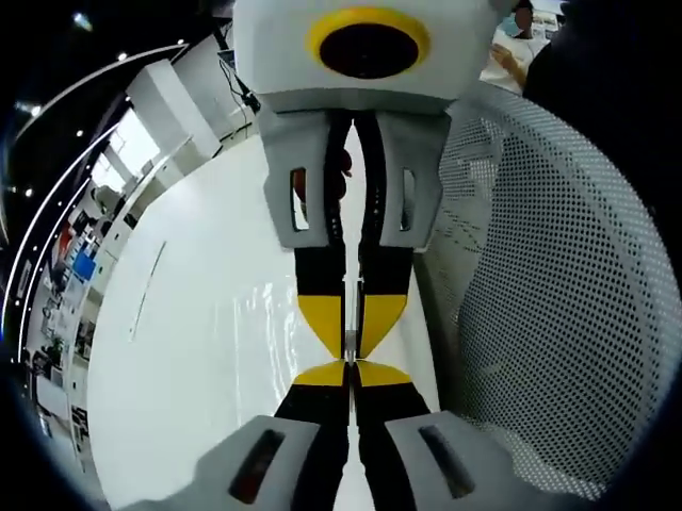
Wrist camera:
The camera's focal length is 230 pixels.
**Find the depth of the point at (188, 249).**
39.7 cm

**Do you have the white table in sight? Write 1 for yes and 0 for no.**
1

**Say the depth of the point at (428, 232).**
9.8 cm

